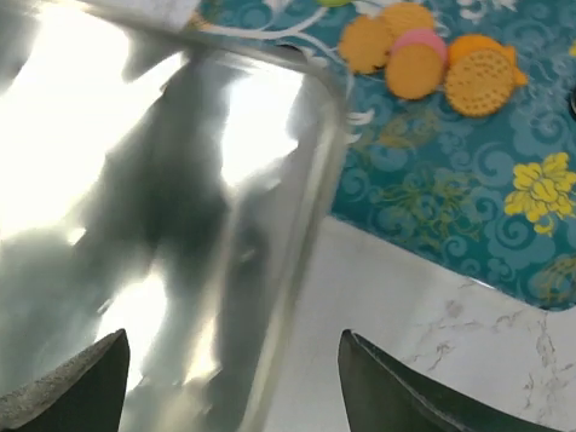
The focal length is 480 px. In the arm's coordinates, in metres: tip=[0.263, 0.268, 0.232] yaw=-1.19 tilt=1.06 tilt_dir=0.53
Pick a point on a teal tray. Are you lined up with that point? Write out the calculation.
Teal tray: pixel (507, 199)
Spot straight below the gripper: (268, 351)
Gap right in the image ≈ 0.152 m
Gap up in the image ≈ 0.116 m
Image right, in the arm's axes = (cos(yaw), sin(yaw)) = (cos(-1.19), sin(-1.19)) = (0.372, -0.928)
Image up, in the arm's axes = (-sin(yaw), cos(yaw)) = (0.928, 0.372)
Move = gap right * image right + gap up * image up = 0.152 * (0.372, -0.928) + 0.116 * (0.928, 0.372) = (0.164, -0.098) m
New position = tip + move = (0.263, 0.268) + (0.164, -0.098) = (0.427, 0.170) m
Distance to move = sqrt(0.164^2 + (-0.098)^2) = 0.191 m
Lined up (within 0.02 m)? 0.191 >= 0.02, so no
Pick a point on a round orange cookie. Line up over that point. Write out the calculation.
Round orange cookie: pixel (415, 67)
Spot straight below the gripper: (268, 351)
Gap right in the image ≈ 0.091 m
Gap up in the image ≈ 0.220 m
Image right, in the arm's axes = (cos(yaw), sin(yaw)) = (cos(-1.19), sin(-1.19)) = (0.372, -0.928)
Image up, in the arm's axes = (-sin(yaw), cos(yaw)) = (0.928, 0.372)
Move = gap right * image right + gap up * image up = 0.091 * (0.372, -0.928) + 0.220 * (0.928, 0.372) = (0.238, -0.003) m
New position = tip + move = (0.263, 0.268) + (0.238, -0.003) = (0.501, 0.265) m
Distance to move = sqrt(0.238^2 + (-0.003)^2) = 0.238 m
Lined up to begin with (within 0.02 m)? 0.238 >= 0.02, so no
